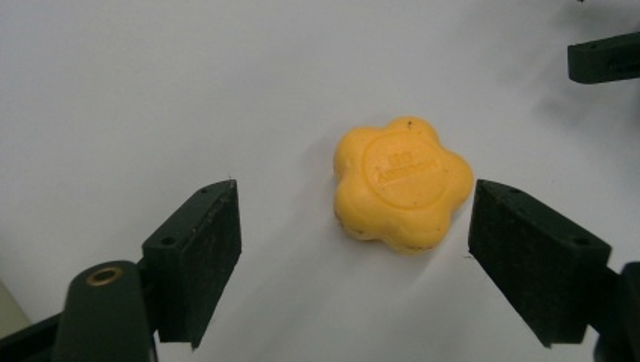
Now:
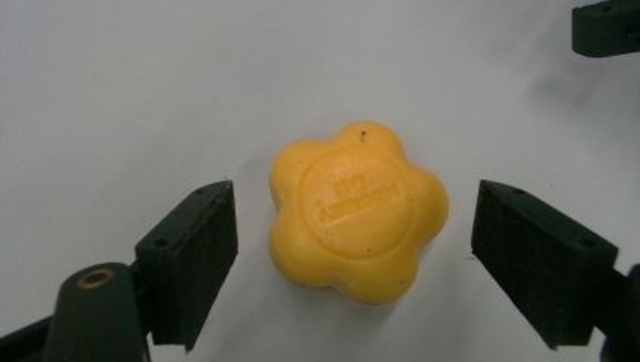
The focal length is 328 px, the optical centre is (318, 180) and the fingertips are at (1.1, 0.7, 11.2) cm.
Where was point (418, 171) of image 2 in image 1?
[451, 153]
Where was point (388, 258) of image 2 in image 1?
[429, 210]
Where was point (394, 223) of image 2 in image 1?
[434, 186]
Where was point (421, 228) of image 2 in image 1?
[454, 192]
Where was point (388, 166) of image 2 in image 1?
[428, 147]
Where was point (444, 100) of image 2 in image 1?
[466, 111]
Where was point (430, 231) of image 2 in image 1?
[460, 196]
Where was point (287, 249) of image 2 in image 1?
[353, 200]
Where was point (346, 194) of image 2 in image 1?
[397, 164]
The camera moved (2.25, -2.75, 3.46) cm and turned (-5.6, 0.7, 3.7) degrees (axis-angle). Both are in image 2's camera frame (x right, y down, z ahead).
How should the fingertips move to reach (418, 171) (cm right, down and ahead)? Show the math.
In image 1: (451, 153)
Lens distortion: small
With the camera's turn undone = (451, 153) rotated by (5.6, -0.7, -3.7) degrees = (445, 112)
Shift in y = 112 − 171 = -59 px
Pixels from centre = 112 − 180 = -68 px
Depth = (focal length × move down − pixels from centre × move ahead) ÷ shift = (328 × (-2.75) − (-68) × 3.46) ÷ (-59) = (-902 − (-235.28)) ÷ (-59) = -666.72 ÷ (-59) = 11.3 cm
Right of the camera = (x − centre x) × depth ÷ focal length = (418 − 318) × 11.3 ÷ 328 = 3.4 cm
Down from the camera = (y − centre y) × depth ÷ focal length = (171 − 180) × 11.3 ÷ 328 = -0.3 cm
Offset = (right, down, depth) − fingertips = (3.4, -0.3, 11.3) − (1.1, 0.7, 11.2) = (2.3, -1.0, 0.1) cm
Between the fingers? maybe
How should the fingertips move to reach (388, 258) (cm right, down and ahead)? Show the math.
In image 1: (429, 210)
Lens distortion: small
With the camera's turn undone = (429, 210) rotated by (5.6, -0.7, -3.7) degrees = (425, 171)
Shift in y = 171 − 258 = -87 px
Pixels from centre = 171 − 180 = -9 px
Depth = (focal length × move down − pixels from centre × move ahead) ÷ shift = (328 × (-2.75) − (-9) × 3.46) ÷ (-87) = (-902 − (-31.14)) ÷ (-87) = -870.86 ÷ (-87) = 10.0 cm
Right of the camera = (x − centre x) × depth ÷ focal length = (388 − 318) × 10.0 ÷ 328 = 2.1 cm
Down from the camera = (y − centre y) × depth ÷ focal length = (258 − 180) × 10.0 ÷ 328 = 2.4 cm
Offset = (right, down, depth) − fingertips = (2.1, 2.4, 10.0) − (1.1, 0.7, 11.2) = (1.0, 1.7, -1.2) cm
Between the fingers? maybe
